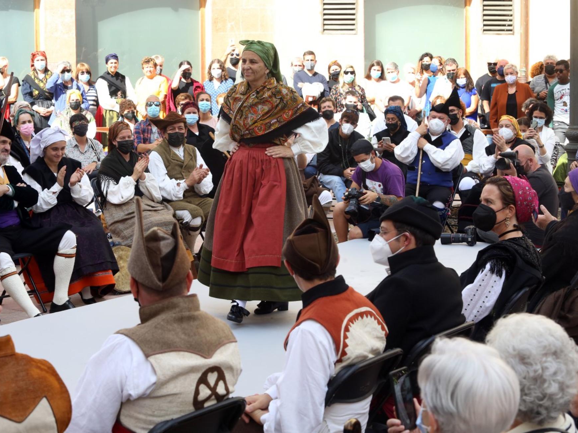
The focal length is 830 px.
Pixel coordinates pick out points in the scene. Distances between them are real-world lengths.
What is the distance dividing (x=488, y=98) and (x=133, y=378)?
1134 cm

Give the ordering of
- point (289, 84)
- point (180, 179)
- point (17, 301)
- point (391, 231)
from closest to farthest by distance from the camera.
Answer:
1. point (391, 231)
2. point (17, 301)
3. point (180, 179)
4. point (289, 84)

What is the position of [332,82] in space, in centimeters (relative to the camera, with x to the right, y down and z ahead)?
(67, -206, 1278)

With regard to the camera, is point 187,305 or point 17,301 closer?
point 187,305

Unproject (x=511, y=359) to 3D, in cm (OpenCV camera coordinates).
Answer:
(56, 36, 211)

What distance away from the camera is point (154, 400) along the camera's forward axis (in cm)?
233

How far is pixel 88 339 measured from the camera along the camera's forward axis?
4.70 meters

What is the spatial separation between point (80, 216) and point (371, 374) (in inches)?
159

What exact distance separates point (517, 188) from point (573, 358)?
7.16ft

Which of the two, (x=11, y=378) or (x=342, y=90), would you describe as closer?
(x=11, y=378)

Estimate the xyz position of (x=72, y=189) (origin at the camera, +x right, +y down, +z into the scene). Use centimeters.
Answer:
(-163, -20, 623)

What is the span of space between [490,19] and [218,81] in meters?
6.87

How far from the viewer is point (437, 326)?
311 cm

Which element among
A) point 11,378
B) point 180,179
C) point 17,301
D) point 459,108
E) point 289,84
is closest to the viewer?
point 11,378

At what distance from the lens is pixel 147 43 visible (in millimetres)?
15516

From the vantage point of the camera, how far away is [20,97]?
1376cm

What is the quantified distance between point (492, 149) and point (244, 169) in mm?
3983

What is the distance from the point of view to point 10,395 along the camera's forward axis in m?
2.14

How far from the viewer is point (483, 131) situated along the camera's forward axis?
10821mm

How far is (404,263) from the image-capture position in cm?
320

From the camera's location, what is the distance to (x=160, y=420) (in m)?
2.34

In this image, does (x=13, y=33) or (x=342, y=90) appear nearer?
(x=342, y=90)

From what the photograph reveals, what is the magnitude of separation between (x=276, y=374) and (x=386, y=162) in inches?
180
